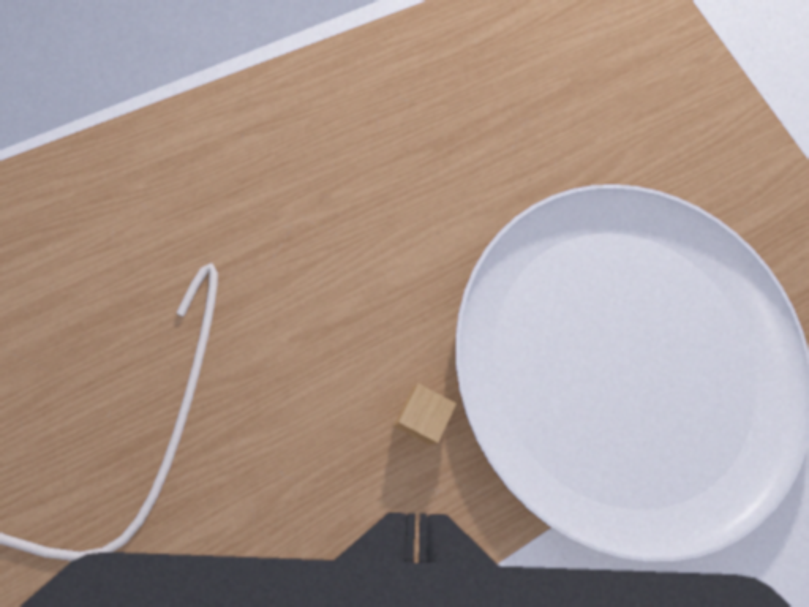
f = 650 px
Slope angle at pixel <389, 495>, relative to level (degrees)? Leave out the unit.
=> 0
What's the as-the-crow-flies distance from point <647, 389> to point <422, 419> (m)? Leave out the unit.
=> 0.140
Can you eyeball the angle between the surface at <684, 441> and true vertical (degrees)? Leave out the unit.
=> 90
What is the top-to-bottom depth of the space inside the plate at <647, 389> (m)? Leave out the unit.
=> 0.016
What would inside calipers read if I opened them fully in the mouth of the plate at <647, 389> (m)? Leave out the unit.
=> 0.210
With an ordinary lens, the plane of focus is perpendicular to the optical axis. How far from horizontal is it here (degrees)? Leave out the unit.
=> 18
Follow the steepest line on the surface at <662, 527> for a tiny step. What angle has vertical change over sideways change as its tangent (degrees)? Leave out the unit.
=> 21
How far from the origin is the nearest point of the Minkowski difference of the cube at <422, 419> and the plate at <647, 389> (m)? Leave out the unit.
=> 0.005
